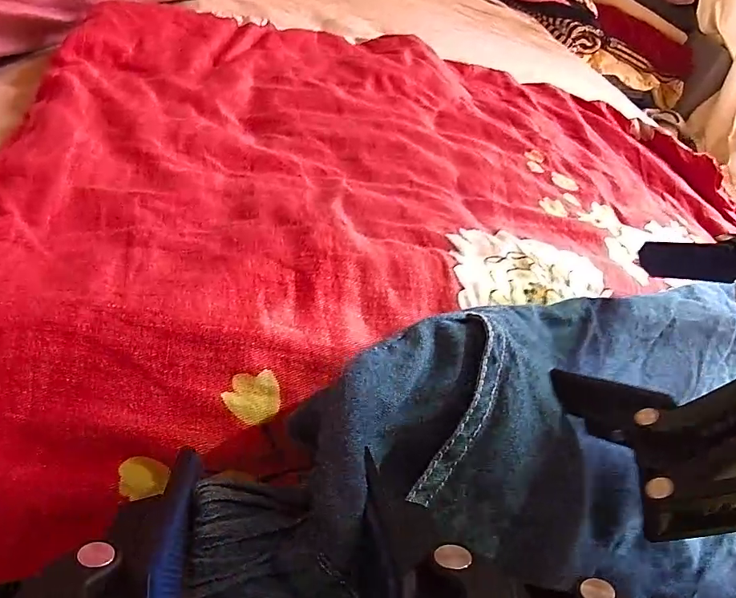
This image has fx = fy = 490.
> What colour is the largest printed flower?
The largest printed flower is mostly white.
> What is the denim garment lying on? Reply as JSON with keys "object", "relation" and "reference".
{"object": "denim garment", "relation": "on", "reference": "red floral cloth"}
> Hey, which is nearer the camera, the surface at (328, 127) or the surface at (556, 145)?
the surface at (328, 127)
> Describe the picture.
A blue denim garment lies on a red floral cloth, with dark gripper parts at the edges of the view and a pile of fabrics in the background.
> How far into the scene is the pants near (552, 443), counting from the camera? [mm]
139 millimeters
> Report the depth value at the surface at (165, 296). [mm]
156 millimeters
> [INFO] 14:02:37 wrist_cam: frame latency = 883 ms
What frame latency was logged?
883 ms
